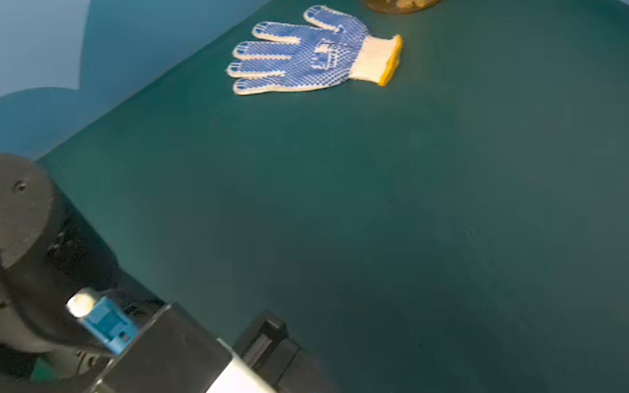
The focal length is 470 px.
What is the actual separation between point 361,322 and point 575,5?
0.437m

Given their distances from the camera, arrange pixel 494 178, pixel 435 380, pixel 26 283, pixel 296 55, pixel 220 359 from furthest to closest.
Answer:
pixel 296 55 > pixel 494 178 > pixel 435 380 > pixel 26 283 > pixel 220 359

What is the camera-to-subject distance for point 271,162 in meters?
0.542

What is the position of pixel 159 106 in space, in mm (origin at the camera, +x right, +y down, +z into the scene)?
(-197, -106, 658)

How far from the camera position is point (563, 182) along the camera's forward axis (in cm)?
42.1

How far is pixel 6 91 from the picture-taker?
0.641 meters

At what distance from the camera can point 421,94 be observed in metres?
0.536

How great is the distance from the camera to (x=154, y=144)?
616 millimetres

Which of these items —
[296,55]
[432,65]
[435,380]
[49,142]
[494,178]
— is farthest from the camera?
[49,142]

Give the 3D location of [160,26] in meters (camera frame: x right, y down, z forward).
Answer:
(-0.200, -0.208, 0.684)

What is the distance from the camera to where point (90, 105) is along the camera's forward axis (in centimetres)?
69.2

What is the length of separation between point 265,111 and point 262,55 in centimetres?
9.8

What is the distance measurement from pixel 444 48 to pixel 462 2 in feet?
0.265

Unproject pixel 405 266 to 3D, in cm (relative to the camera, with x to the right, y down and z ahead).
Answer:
(8.5, 6.0, 42.0)

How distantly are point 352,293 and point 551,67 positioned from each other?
12.64 inches

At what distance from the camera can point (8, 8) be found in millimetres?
601

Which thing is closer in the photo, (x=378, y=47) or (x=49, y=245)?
(x=49, y=245)

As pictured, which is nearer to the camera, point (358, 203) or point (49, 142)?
point (358, 203)

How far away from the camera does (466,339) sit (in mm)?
364

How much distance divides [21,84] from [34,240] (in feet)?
1.719

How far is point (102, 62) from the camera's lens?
67.3 cm

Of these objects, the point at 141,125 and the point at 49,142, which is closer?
the point at 141,125

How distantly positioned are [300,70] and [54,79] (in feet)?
1.036
